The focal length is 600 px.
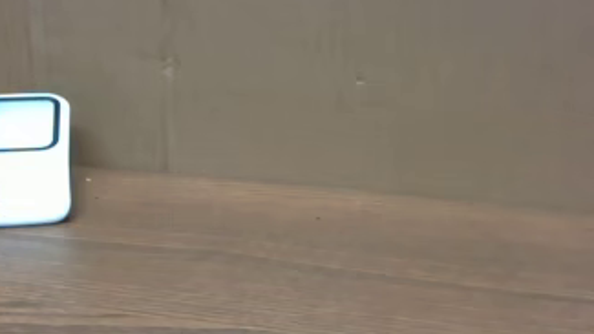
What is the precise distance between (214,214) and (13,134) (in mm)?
198

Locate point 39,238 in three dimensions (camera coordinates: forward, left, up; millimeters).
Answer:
(490, 223, -61)

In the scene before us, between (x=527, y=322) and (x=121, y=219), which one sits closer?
(x=527, y=322)

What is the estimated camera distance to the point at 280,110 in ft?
2.008

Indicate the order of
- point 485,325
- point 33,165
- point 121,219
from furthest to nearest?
1. point 121,219
2. point 33,165
3. point 485,325

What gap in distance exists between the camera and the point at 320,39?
0.584 metres

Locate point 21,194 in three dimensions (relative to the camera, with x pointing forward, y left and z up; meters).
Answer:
(0.492, 0.240, -0.023)

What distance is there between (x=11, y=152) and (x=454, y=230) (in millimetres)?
408

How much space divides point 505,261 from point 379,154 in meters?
0.166

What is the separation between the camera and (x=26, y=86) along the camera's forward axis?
0.621m

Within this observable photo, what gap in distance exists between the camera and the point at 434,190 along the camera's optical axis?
63.1 centimetres

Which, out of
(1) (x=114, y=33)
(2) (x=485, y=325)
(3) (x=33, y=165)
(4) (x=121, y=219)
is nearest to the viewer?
(2) (x=485, y=325)

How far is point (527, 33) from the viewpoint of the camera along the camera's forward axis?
1.872 ft

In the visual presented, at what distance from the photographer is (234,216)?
561 millimetres

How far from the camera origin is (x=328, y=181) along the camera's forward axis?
2.087 ft

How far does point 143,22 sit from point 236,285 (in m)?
0.293

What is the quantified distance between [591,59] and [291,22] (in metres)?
0.276

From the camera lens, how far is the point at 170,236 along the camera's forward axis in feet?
1.683

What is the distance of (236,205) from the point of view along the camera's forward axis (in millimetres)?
583

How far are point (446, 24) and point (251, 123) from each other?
209 mm

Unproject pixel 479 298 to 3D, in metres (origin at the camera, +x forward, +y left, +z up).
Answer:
(0.465, -0.139, -0.101)

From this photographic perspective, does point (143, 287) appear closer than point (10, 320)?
No

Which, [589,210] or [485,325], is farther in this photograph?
[589,210]
